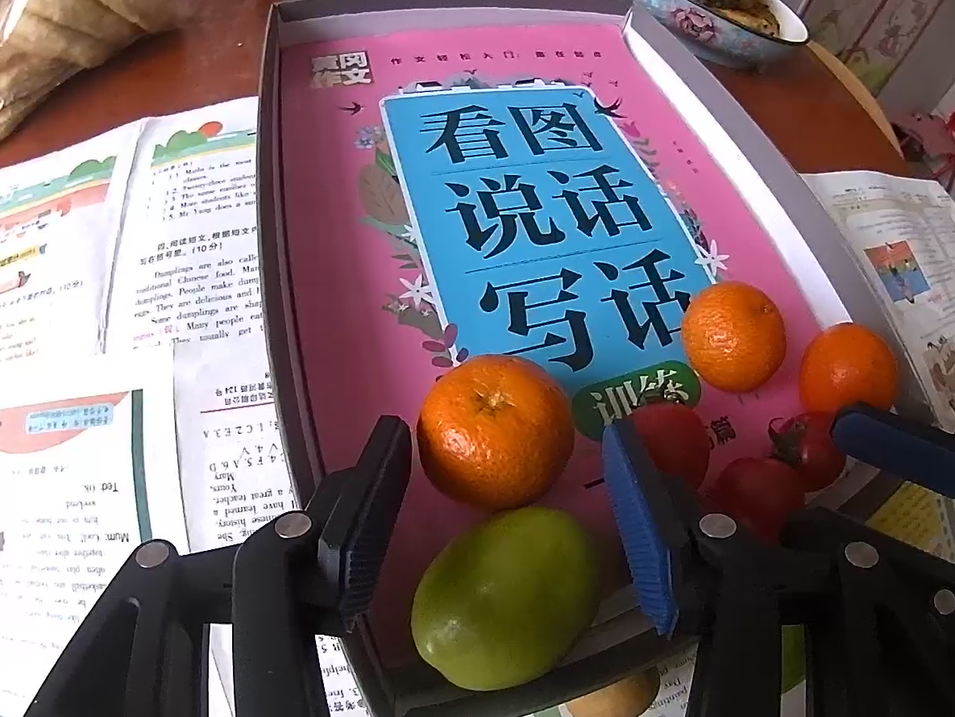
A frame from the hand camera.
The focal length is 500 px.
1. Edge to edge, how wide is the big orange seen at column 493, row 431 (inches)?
The width of the big orange seen at column 493, row 431 is 1.5 inches.
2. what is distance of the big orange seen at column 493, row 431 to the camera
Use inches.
The distance between the lens and the big orange seen at column 493, row 431 is 4.4 inches.
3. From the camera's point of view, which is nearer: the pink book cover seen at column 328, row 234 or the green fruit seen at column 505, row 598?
Comparing how far the pink book cover seen at column 328, row 234 and the green fruit seen at column 505, row 598 are from the camera, the nearer is the green fruit.
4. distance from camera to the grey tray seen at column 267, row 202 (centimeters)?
The camera is separated from the grey tray seen at column 267, row 202 by 14.8 centimeters.
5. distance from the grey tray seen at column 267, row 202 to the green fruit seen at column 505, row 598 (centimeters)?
distance from the grey tray seen at column 267, row 202 to the green fruit seen at column 505, row 598 is roughly 13.6 centimeters
